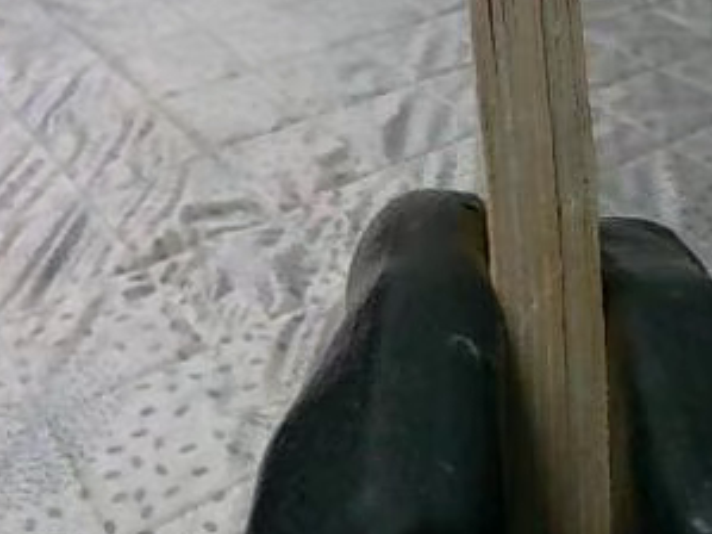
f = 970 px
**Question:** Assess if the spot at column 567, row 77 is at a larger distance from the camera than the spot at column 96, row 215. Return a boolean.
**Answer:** False

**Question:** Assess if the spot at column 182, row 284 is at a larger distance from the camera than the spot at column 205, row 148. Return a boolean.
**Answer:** False

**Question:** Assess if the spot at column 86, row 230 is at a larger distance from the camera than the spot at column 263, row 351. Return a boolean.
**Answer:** True

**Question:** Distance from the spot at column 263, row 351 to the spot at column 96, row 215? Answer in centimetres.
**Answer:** 18.8

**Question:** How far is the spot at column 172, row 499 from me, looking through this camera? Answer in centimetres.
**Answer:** 50.1

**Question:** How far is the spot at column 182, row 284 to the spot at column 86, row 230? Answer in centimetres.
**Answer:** 9.3

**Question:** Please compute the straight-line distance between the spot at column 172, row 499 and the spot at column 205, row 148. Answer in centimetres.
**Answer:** 31.7

